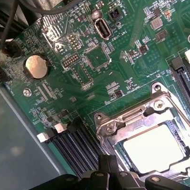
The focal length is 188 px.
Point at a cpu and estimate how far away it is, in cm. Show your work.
Pixel: (154, 153)
Edges: (133, 162), (174, 138)
Apparent size = sqrt((174 - 133)^2 + (162 - 138)^2) = 48 px
Actual size ≈ 4.2 cm
Distance from the camera = focal length * actual size / apparent size = 188 * 4.2 / 48 = 16.4 cm
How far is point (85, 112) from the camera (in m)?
0.171
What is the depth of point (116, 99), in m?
0.162
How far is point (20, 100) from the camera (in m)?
0.178
